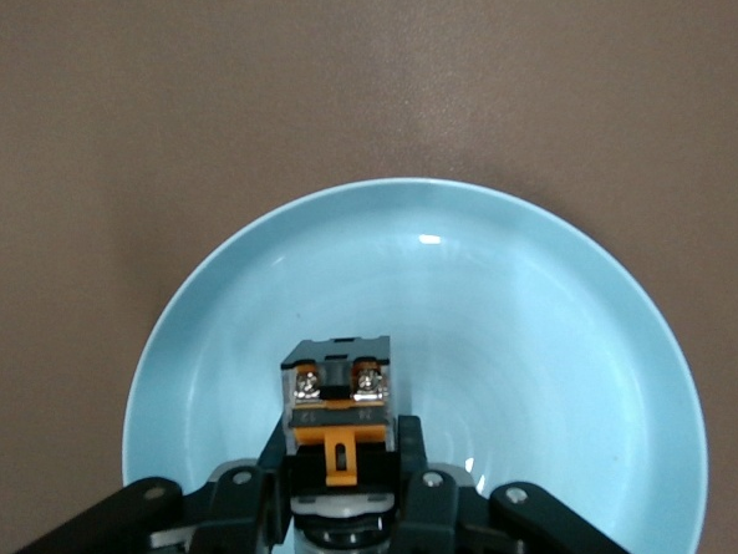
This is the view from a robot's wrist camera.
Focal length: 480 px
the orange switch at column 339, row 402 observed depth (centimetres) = 13
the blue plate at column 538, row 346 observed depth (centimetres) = 16
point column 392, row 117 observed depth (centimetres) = 17
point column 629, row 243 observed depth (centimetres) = 16
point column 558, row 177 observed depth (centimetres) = 16
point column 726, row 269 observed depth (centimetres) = 16
